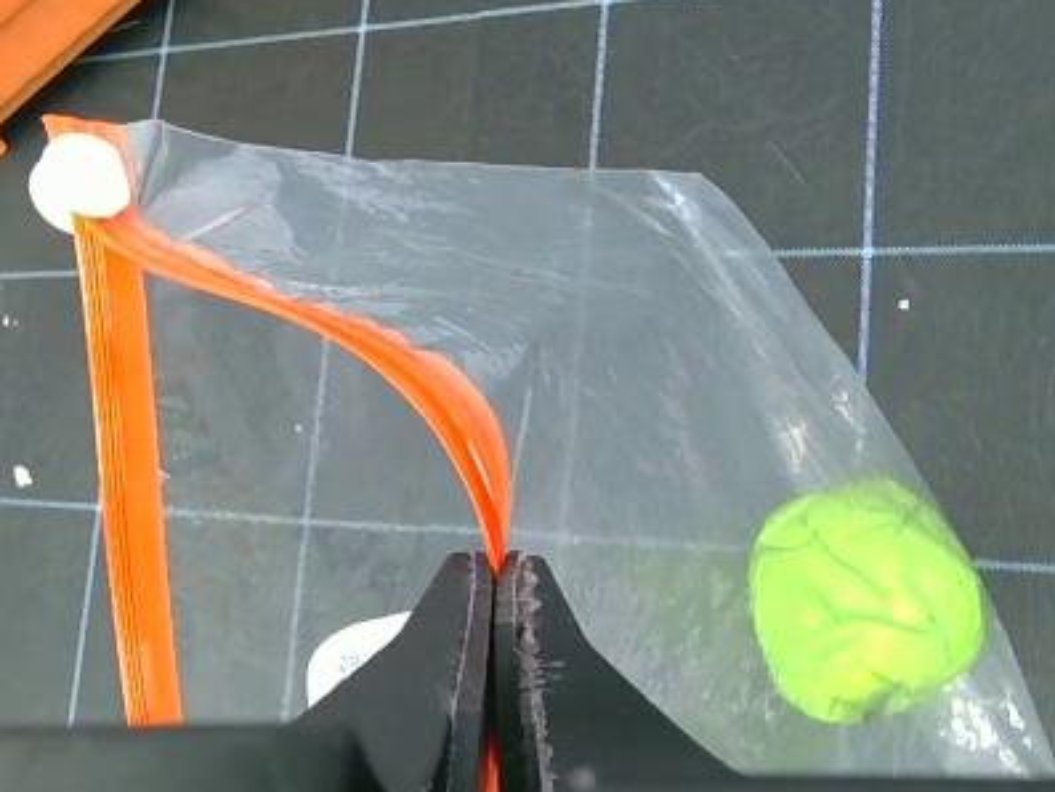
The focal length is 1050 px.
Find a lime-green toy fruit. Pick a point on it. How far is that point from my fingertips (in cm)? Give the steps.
Where the fingertips would meet: pixel (494, 584), depth ≈ 14.9 cm
Lime-green toy fruit: pixel (867, 591), depth ≈ 28.9 cm
Forward = object depth - fingertip depth = 28.9 - 14.9 = 14.0 cm
Right of the fingertips ≈ 10.1 cm
Down from the fingertips ≈ 1.9 cm
Total distance = √(forward² + right² + down²) = √(14.0² + 10.1² + 1.9²) = 17.4 cm
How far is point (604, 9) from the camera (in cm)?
41.8
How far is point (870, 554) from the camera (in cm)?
29.3
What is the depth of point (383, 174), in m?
0.437
